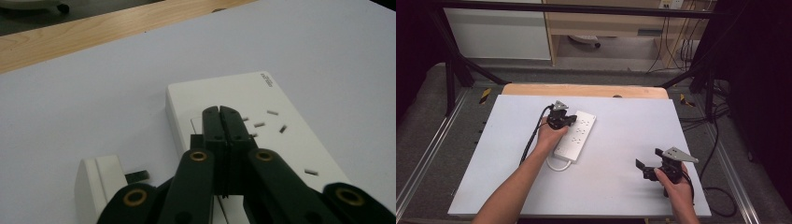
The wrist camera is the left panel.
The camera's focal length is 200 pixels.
The white plug at (100, 184) lies at roughly 3.5 inches from the camera.
Of the point at (91, 131) and the point at (14, 24), the one in front from the camera's view is the point at (91, 131).
The distance from the camera to the point at (37, 131) is 5.5 inches.
The nearer to the camera, of the point at (379, 94) and the point at (189, 125), is the point at (189, 125).
